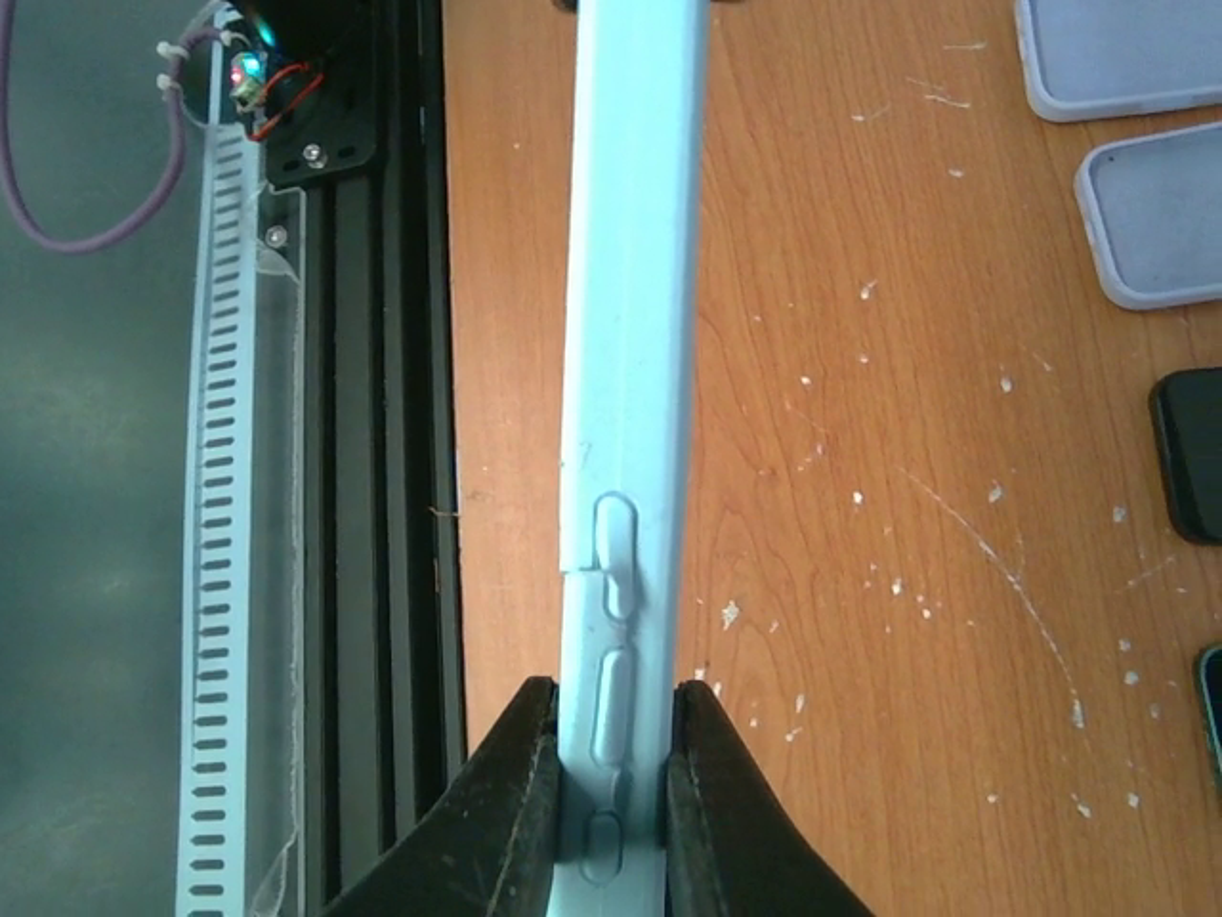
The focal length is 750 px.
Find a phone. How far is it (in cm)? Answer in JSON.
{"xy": [1186, 402], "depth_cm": 29.8}
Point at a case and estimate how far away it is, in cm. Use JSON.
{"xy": [1148, 190], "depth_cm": 32.0}
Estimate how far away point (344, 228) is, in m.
0.414
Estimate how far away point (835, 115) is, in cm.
36.4
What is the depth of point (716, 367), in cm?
35.2
